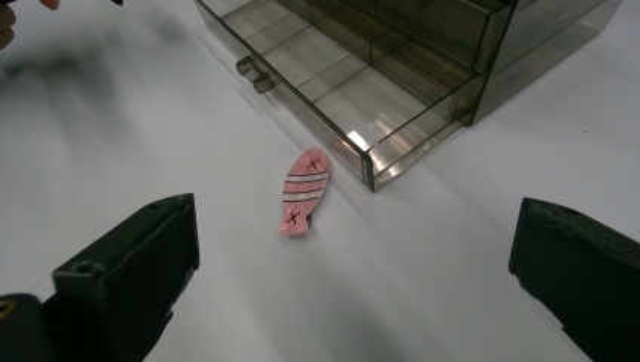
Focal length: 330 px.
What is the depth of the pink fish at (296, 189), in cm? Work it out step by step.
Physical size: about 2.2 cm
Edge pixels: (283, 184), (319, 198)
Size in pixels = sqrt((319 - 283)^2 + (198 - 184)^2) = 39 px
Distance from the camera = focal length * physical size / size in pixels = 330 * 2.2 / 39 = 18.6 cm
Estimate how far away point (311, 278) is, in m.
0.154
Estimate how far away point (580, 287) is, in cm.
6.9
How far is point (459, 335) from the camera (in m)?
0.132
